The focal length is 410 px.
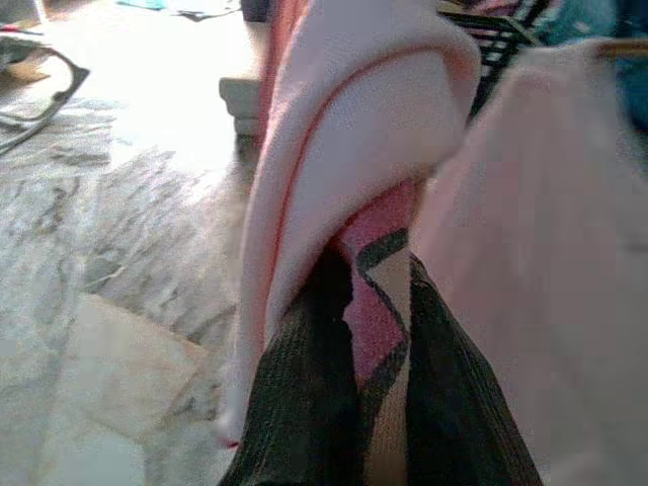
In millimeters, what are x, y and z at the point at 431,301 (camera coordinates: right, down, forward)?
(17, 9, 64)

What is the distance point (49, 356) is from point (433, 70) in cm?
90.8

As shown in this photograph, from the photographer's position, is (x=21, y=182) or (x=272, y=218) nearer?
(x=272, y=218)

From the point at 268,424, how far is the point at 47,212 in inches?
46.36

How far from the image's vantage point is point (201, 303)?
87.1 centimetres

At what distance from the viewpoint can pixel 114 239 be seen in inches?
38.23

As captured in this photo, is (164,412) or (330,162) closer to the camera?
(330,162)

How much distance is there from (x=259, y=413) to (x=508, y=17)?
1.121 meters

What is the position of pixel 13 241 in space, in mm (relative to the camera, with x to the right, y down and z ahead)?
(-712, 1, 937)

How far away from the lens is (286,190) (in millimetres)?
75

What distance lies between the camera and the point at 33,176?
3.602 feet

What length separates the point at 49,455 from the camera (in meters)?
0.654

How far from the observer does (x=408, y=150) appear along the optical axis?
0.215 ft

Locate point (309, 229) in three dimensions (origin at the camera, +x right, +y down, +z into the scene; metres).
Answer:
(-0.002, -0.002, 0.070)

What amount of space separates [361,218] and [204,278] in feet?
2.940

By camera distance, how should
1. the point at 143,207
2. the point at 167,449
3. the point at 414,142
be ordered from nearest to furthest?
the point at 414,142 < the point at 167,449 < the point at 143,207

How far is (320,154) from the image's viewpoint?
0.070 m

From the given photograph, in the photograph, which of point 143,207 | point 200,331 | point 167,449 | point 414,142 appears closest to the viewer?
point 414,142

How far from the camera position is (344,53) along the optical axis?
0.068m

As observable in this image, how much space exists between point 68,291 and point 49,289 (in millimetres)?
41

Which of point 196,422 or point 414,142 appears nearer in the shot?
point 414,142

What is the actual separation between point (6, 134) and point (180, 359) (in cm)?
97.0

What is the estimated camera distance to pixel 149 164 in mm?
1181
